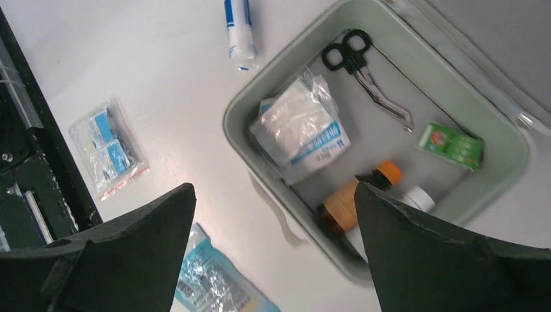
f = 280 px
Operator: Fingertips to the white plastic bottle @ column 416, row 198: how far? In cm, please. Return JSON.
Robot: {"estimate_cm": 22.6}
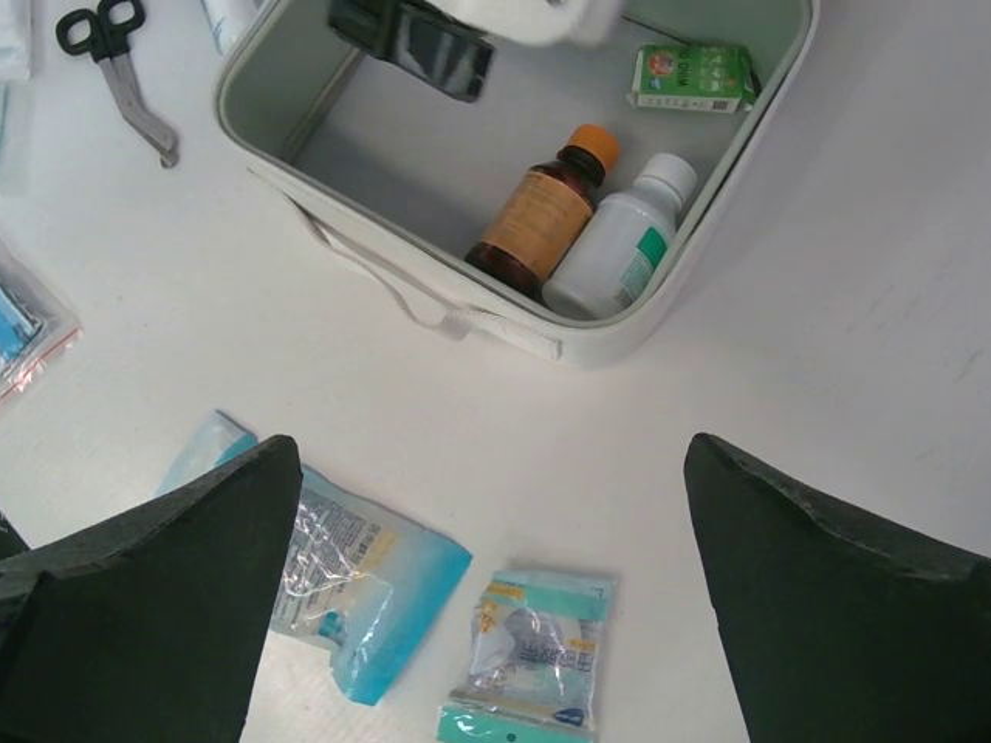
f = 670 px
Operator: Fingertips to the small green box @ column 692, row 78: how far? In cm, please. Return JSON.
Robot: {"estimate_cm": 31.0}
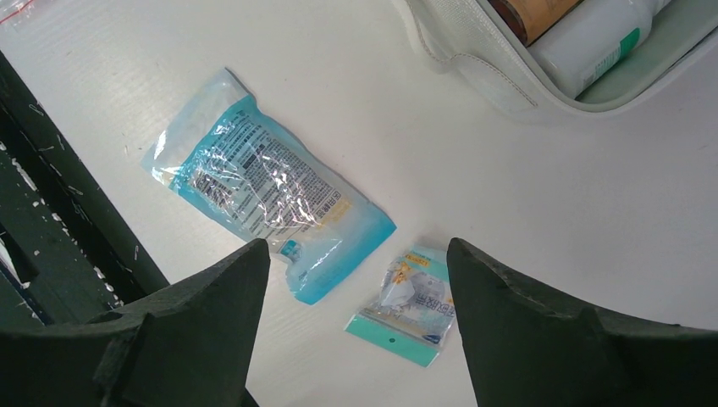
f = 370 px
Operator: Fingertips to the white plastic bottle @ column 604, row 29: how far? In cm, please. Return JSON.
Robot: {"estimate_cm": 19.8}
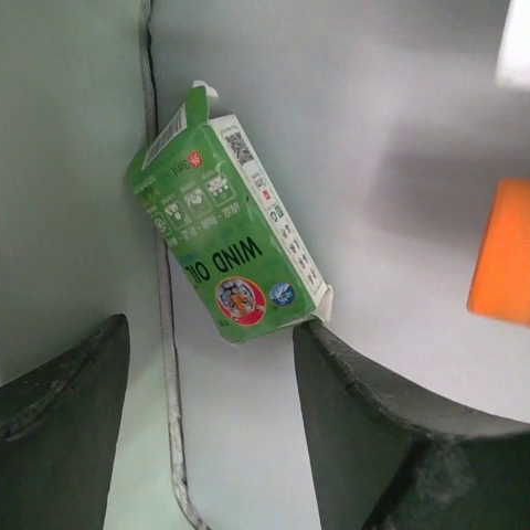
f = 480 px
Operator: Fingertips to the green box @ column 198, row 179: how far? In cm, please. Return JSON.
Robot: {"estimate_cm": 4.8}
